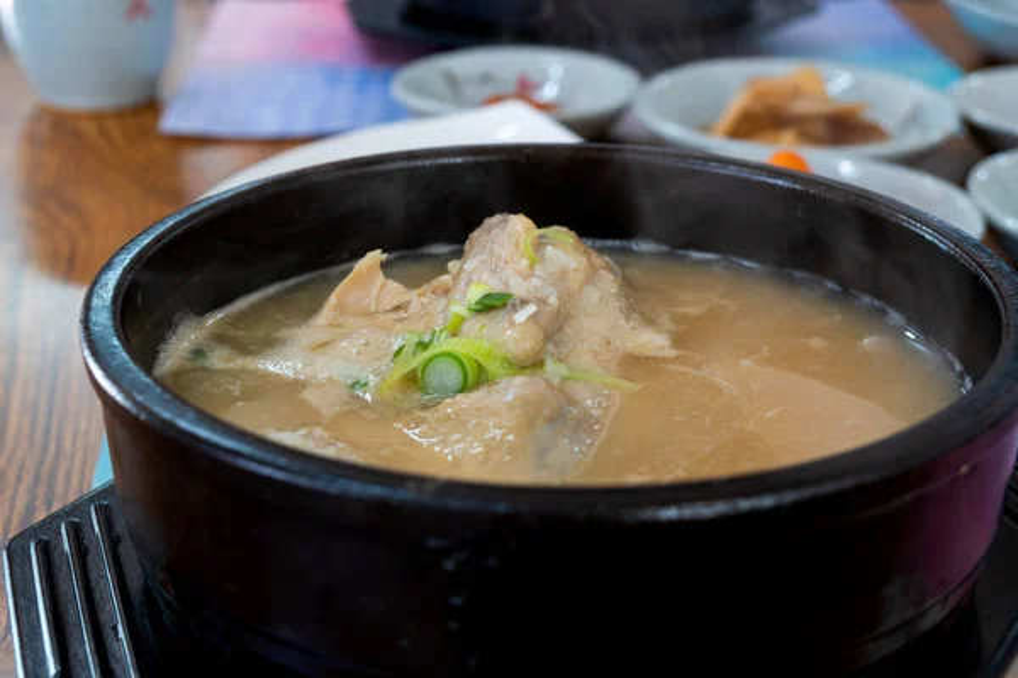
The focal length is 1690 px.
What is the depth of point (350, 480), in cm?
24.7
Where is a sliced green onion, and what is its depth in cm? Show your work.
Location: (462, 348)
Opposite edges: (389, 370), (508, 356)
Span in the image = √((508 - 389)² + (370 - 356)²) = 120 px
Real span ≈ 2.3 cm
Distance from the camera = focal length · real span / span in the image = 1690 · 2.3 / 120 = 32.4 cm
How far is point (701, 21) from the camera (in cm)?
74.2
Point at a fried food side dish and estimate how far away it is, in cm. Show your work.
Location: (796, 114)
Opposite edges: (725, 109), (886, 131)
Span in the image = √((886 - 725)² + (131 - 109)²) = 162 px
Real span ≈ 5.5 cm
Distance from the camera = focal length · real span / span in the image = 1690 · 5.5 / 162 = 57.4 cm
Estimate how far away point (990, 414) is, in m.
0.263
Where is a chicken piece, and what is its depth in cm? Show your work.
Location: (538, 288)
Opposite edges: (462, 261), (667, 339)
Span in the image = √((667 - 462)² + (339 - 261)²) = 219 px
Real span ≈ 4.5 cm
Distance from the camera = focal length · real span / span in the image = 1690 · 4.5 / 219 = 34.7 cm
